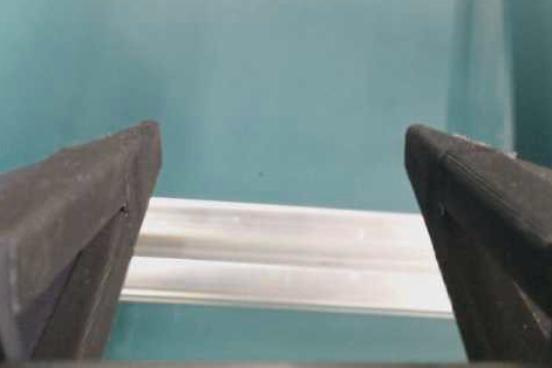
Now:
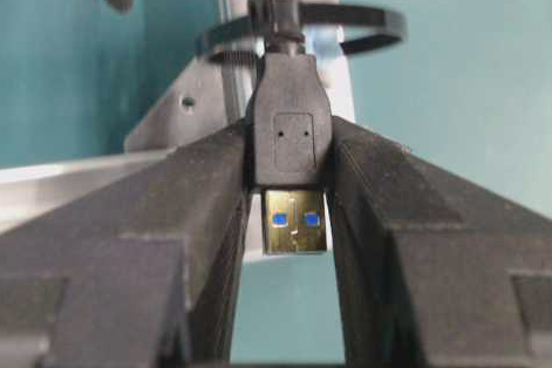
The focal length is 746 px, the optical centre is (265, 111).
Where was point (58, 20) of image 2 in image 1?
[452, 118]
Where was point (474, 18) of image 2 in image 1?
out of view
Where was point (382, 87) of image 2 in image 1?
out of view
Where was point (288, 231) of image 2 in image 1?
out of view
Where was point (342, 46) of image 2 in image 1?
out of view
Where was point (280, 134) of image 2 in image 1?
out of view
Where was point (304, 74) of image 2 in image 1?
out of view
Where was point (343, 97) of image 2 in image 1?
out of view
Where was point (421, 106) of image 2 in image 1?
out of view
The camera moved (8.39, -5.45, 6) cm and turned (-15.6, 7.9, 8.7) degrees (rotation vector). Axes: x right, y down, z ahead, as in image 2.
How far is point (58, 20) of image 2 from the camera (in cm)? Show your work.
Match in image 1: (452, 118)
Lens distortion: small
With the camera's turn undone = (452, 118) rotated by (15.6, -7.9, -8.7) degrees = (334, -108)
Disparity in x = 334 - 58 = 276 px
Pixels from centre = 334 - 265 = 69 px
Depth = (focal length × move right - pixels from centre × move ahead) / disparity = (746 × 8.39 - 69 × 6) / 276 = (6258.94 - 414) / 276 = 5844.94 / 276 = 21.2 cm
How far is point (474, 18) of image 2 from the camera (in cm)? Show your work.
Match in image 1: out of view, so can't triangulate
Depth ≈ 23.2 cm
